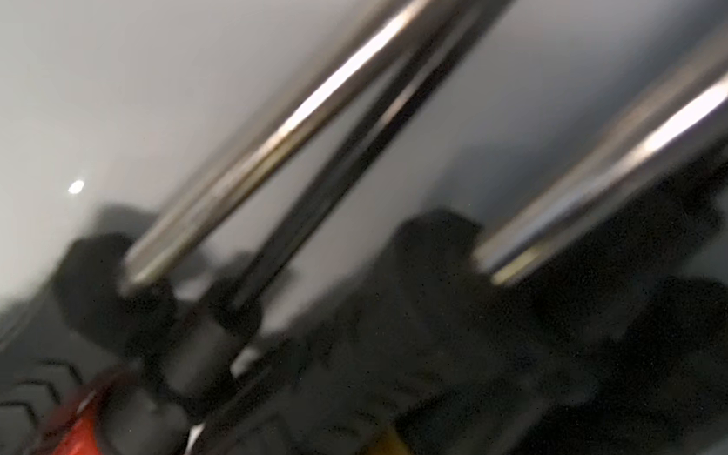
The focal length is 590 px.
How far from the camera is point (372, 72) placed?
67 mm

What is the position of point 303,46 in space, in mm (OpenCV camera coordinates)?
(-7, -20, 69)

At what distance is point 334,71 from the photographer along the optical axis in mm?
67

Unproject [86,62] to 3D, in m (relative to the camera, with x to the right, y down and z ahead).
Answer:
(-0.034, -0.019, 0.070)

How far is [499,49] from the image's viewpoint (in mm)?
69

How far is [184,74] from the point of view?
0.234 ft

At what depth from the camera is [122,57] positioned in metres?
0.070

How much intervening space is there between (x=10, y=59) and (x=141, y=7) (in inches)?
0.74

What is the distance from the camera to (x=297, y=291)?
9.5cm

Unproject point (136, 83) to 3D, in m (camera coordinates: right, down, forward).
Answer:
(-0.029, -0.017, 0.072)

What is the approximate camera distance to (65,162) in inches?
3.08

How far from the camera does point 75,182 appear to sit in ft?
0.263

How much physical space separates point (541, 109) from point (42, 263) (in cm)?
7.7

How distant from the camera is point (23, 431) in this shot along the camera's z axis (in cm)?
8.6

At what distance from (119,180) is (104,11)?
0.072 feet
